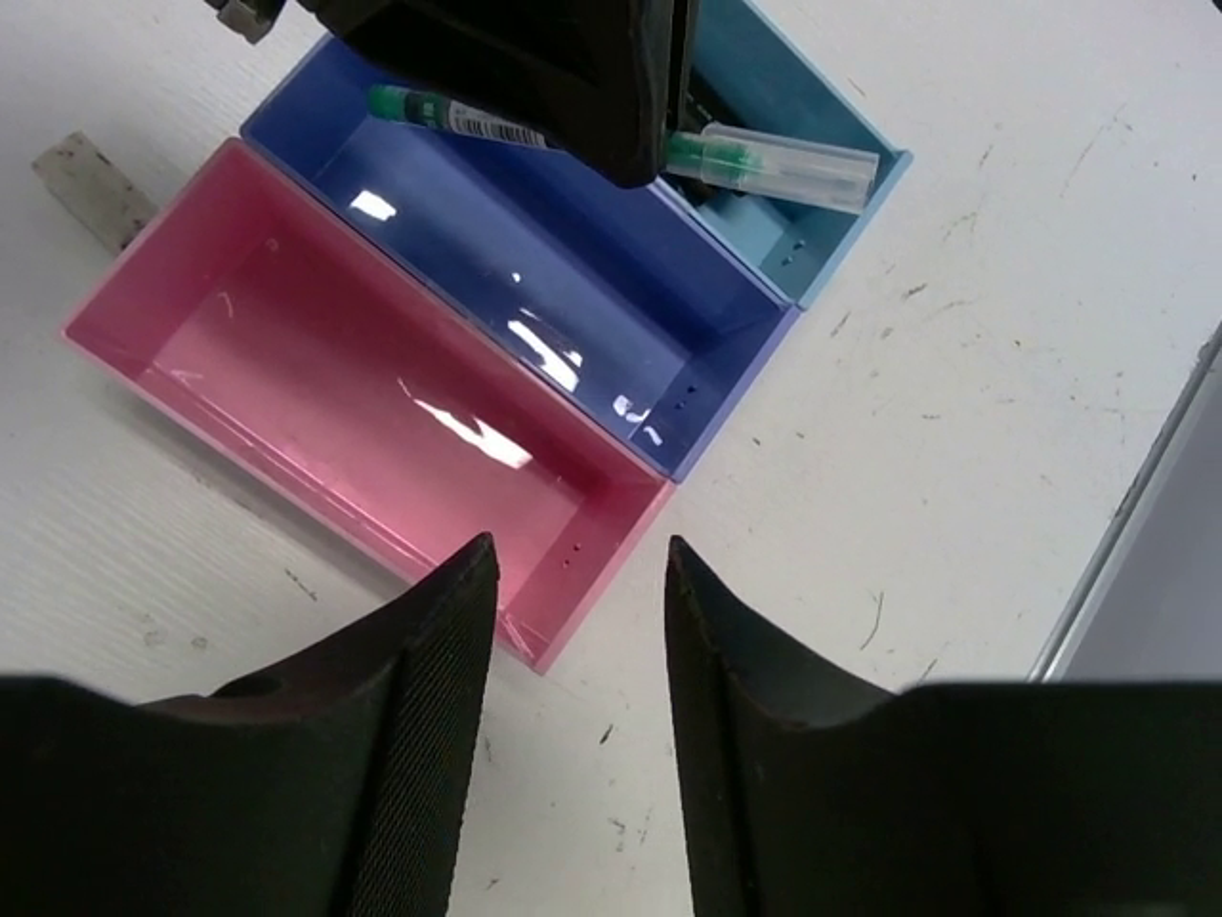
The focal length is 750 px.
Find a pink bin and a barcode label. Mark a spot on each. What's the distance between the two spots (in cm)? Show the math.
Pink bin: at (264, 325), depth ≈ 27.3 cm
Barcode label: at (493, 125), depth ≈ 17.2 cm
Difference across the image ≈ 10.4 cm
Depth difference = 27.3 - 17.2 = 10.1 cm
Total distance = √(difference across the image² + depth difference²) = √(10.4² + 10.1²) = 14.5 cm
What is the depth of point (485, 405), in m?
0.293
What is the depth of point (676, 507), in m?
0.321
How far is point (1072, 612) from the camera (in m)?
0.381
